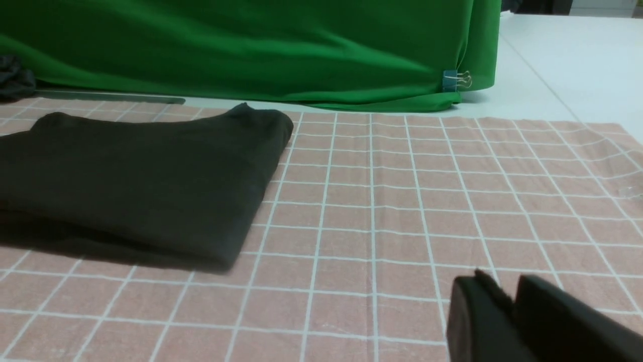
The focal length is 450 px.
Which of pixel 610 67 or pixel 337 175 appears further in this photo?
pixel 610 67

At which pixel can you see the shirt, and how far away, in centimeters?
(131,181), 41.5 centimeters

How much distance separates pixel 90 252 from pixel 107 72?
0.403 meters

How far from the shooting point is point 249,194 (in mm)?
417

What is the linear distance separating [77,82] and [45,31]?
0.078m

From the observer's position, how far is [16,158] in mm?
453

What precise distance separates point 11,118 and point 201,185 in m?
0.366

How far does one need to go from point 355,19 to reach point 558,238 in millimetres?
383

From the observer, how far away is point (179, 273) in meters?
0.357

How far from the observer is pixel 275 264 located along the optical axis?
0.369 meters

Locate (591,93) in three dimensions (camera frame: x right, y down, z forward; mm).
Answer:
(410, -151, 721)

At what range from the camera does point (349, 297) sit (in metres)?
0.339

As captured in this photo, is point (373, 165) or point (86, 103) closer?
point (373, 165)

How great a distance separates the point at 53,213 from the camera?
36.5 cm

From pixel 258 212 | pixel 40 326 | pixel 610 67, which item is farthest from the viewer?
pixel 610 67

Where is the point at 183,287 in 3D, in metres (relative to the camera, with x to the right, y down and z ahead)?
(-0.111, 0.074, 0.346)

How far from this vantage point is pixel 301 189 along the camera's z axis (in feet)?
1.533

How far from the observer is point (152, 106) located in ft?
2.127
